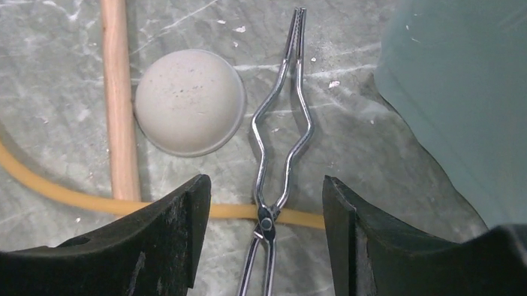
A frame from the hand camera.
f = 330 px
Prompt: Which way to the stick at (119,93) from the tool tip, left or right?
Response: left

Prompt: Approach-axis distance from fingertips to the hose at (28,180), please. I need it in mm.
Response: 13 mm

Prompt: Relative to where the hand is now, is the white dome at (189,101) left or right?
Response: left

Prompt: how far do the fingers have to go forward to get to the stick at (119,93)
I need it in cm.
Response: 5.7 cm

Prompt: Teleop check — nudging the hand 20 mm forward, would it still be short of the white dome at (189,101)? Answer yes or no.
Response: yes

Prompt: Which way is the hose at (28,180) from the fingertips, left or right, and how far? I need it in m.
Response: 0.127 m left

